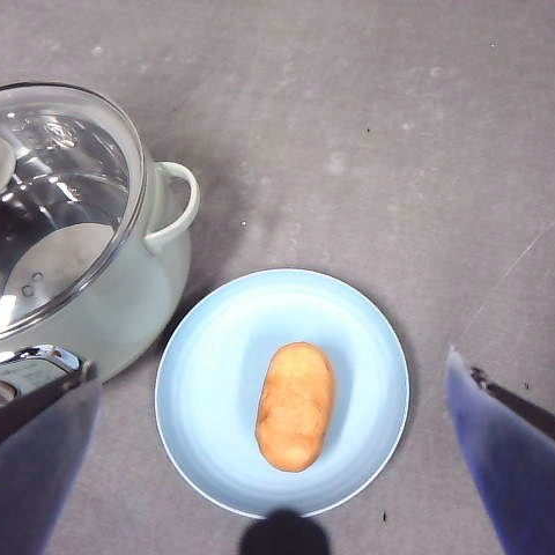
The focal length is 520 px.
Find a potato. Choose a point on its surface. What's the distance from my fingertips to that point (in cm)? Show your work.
Where the fingertips would meet: pixel (276, 376), depth ~ 13.4 cm
Potato: pixel (296, 404), depth ~ 36.7 cm
Ahead = object depth - fingertip depth = 36.7 - 13.4 = 23.3 cm
Right of the fingertips ~ 1.4 cm
Down from the fingertips ~ 6.4 cm
Total distance = sqrt(ahead**2 + right**2 + down**2) = sqrt(23.3**2 + 1.4**2 + 6.4**2) = 24.2 cm
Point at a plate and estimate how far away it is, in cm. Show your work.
Position in the image: (219, 352)
Edge pixels: (155, 398), (409, 387)
Span in the image = sqrt((409 - 155)**2 + (398 - 387)**2) = 254 px
Physical span ~ 20.0 cm
Distance = focal length * physical span / span in the image = 520 * 20.0 / 254 = 40.9 cm
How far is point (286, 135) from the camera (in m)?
0.563
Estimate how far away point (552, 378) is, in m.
0.407
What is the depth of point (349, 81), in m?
0.587
